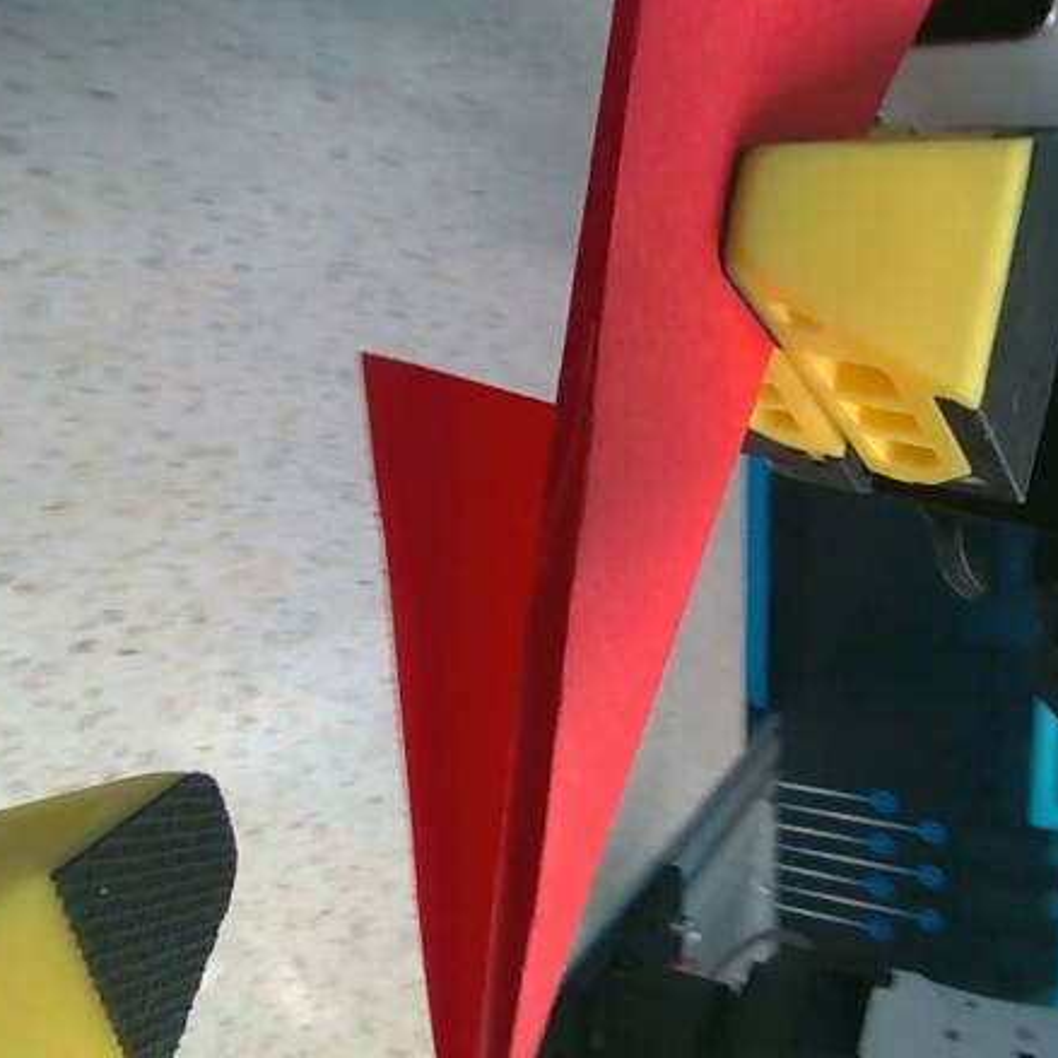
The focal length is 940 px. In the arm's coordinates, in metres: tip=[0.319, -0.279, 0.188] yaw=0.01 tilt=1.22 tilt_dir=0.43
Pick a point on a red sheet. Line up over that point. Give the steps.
Red sheet: pixel (767, 15)
Going straight down, the gripper lands at: (555, 800)
Gap right in the image ≈ 0.023 m
Gap up in the image ≈ 0.086 m
Image right, in the arm's axes = (cos(yaw), sin(yaw)) = (cos(0.01), sin(0.01)) = (1.000, 0.010)
Image up, in the arm's axes = (-sin(yaw), cos(yaw)) = (-0.010, 1.000)
Move = gap right · image right + gap up · image up = 0.023 · (1.000, 0.010) + 0.086 · (-0.010, 1.000) = (0.022, 0.086) m
Goal = tip + move = (0.319, -0.279) + (0.022, 0.086) = (0.341, -0.193) m
Length of the move = √(0.022² + 0.086²) = 0.089 m
Lined up already (within 0.02 m)? 0.089 ≥ 0.02, so no
